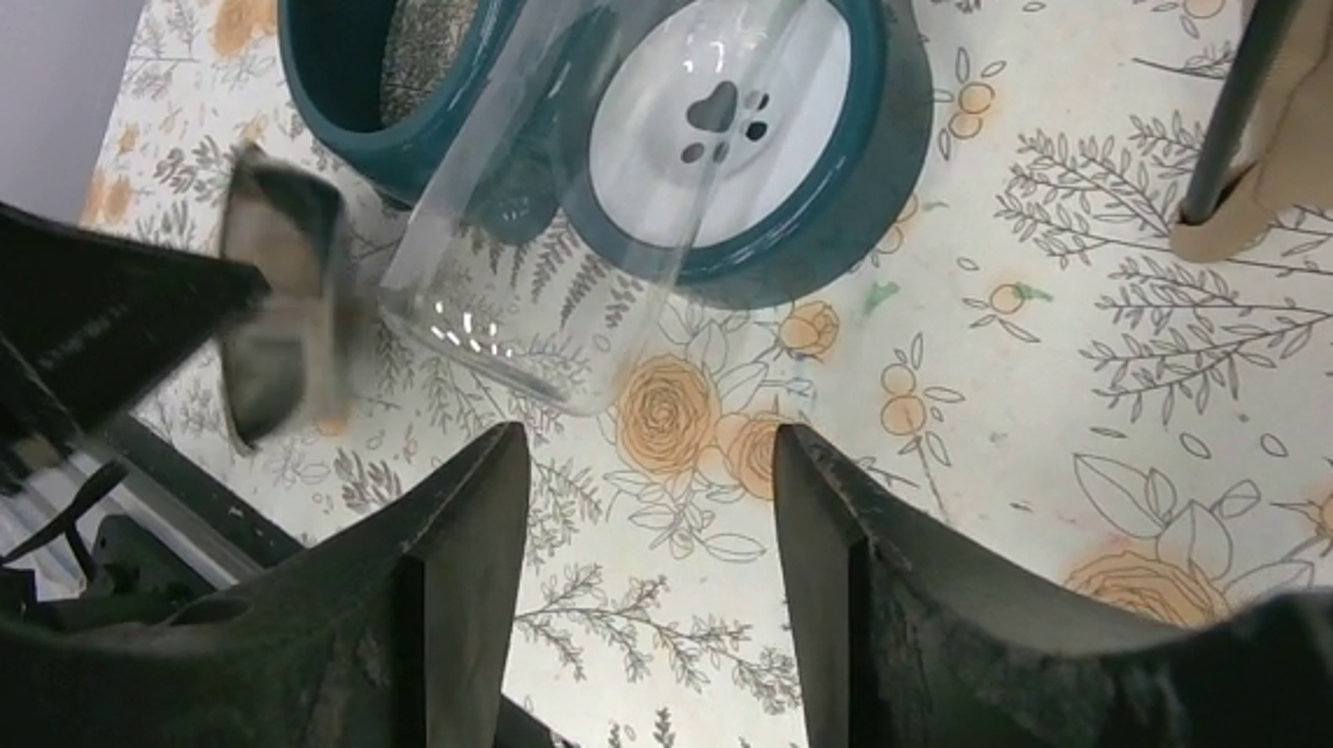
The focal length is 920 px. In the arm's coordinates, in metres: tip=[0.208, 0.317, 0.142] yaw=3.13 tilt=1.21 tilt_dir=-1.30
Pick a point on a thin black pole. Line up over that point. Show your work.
Thin black pole: at (1243, 89)
Where the gripper would land: (925, 493)
Offset right in the image ≈ 0.088 m
Offset up in the image ≈ 0.057 m
Image right, in the arm's axes = (cos(yaw), sin(yaw)) = (cos(3.13), sin(3.13)) = (-1.000, 0.012)
Image up, in the arm's axes = (-sin(yaw), cos(yaw)) = (-0.012, -1.000)
Move = offset right × image right + offset up × image up = 0.088 × (-1.000, 0.012) + 0.057 × (-0.012, -1.000) = (-0.089, -0.056) m
Target = tip + move = (0.208, 0.317) + (-0.089, -0.056) = (0.119, 0.261) m
Length of the move = √((-0.089)² + (-0.056)²) = 0.105 m
Lined up already (within 0.02 m)? 0.105 ≥ 0.02, so no
